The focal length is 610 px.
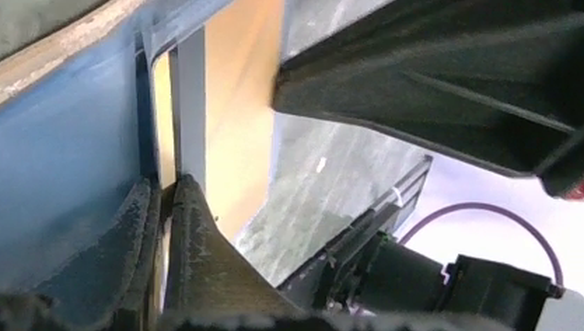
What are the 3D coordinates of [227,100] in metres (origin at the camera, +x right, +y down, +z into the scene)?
(-0.018, -0.018, 0.161)

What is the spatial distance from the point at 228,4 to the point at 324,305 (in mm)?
334

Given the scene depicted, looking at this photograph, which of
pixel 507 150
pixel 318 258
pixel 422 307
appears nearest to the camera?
pixel 507 150

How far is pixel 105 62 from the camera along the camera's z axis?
0.382 ft

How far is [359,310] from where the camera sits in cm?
51.5

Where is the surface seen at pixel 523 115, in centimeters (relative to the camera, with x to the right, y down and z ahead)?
(6.1, -1.4, 17.2)

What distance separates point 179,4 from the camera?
133 mm

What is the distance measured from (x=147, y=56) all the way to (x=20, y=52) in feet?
0.094

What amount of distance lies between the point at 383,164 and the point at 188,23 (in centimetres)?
37.4

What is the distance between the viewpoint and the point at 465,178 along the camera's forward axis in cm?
78.9

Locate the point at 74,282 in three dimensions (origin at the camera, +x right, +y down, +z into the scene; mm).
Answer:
(-30, 16, 80)

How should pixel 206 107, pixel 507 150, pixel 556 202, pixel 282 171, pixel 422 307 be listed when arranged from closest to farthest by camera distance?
1. pixel 206 107
2. pixel 507 150
3. pixel 282 171
4. pixel 422 307
5. pixel 556 202

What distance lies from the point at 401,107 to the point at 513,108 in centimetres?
2.9

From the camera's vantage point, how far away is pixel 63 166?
11.7 cm

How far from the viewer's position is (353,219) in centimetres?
47.9

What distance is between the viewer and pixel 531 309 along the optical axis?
46.6 centimetres

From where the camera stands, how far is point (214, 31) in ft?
0.475

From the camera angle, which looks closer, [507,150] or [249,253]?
[507,150]

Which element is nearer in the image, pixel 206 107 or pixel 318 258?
pixel 206 107

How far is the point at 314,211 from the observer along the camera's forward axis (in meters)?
0.353

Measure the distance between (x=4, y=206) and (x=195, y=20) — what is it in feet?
0.196

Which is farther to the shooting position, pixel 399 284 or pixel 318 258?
pixel 399 284

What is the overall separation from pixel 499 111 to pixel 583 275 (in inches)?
25.07
